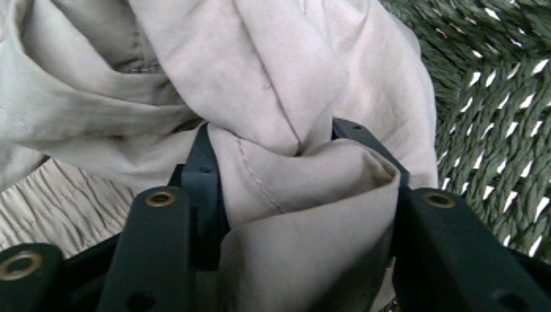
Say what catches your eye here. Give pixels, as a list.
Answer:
- beige garment [159, 76]

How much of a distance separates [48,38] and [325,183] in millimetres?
88

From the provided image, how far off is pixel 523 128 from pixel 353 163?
7.9 centimetres

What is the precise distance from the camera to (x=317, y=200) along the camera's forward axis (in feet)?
0.255

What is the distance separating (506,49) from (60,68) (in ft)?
0.523

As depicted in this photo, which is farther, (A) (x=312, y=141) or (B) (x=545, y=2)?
(B) (x=545, y=2)

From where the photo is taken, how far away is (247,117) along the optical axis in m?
0.084

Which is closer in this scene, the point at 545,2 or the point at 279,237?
the point at 279,237

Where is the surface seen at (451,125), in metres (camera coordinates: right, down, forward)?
(0.078, -0.014, 0.156)

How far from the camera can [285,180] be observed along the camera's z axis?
0.077 m

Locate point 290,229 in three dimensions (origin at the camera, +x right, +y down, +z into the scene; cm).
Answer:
(0.3, 1.4, 6.8)

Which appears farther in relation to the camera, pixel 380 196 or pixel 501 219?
pixel 501 219

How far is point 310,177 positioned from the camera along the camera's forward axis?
0.078 meters

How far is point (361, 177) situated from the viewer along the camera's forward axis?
0.079 metres

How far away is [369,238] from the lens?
0.232 ft

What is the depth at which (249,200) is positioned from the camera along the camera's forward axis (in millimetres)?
77

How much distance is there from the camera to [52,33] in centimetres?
9.3
